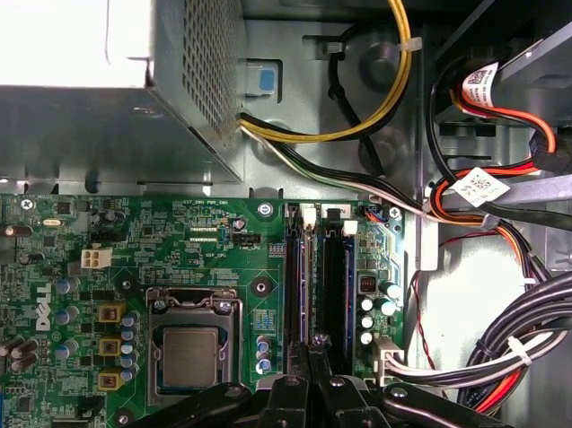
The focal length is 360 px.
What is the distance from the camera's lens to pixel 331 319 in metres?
0.185

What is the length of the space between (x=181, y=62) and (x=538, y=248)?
0.174m

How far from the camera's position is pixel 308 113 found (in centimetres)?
21.2

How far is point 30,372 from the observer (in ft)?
0.636

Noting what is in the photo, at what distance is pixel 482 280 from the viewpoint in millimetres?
216

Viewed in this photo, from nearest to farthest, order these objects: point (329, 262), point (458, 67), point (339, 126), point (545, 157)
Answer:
point (545, 157), point (458, 67), point (329, 262), point (339, 126)

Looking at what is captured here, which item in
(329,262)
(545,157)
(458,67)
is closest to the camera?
(545,157)

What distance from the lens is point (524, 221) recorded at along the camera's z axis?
0.138m

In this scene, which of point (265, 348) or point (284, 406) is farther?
point (265, 348)

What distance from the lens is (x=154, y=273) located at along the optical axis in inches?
7.77

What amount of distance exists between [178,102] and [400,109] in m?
0.170

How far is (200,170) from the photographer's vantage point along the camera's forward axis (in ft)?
0.512

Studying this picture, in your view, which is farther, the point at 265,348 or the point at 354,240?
the point at 265,348

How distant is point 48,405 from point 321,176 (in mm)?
198

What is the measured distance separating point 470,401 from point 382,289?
0.065m

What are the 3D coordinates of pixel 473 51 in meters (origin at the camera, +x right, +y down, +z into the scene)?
(0.075, -0.065, 0.142)

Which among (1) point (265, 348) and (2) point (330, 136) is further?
(1) point (265, 348)

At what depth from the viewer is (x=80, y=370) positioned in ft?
0.639

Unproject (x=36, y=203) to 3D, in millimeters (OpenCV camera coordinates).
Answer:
(-139, -6, 197)

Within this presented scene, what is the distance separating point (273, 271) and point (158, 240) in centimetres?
6.6

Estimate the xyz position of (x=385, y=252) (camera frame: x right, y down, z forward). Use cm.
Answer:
(5.6, 2.2, 20.0)

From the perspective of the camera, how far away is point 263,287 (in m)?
0.198
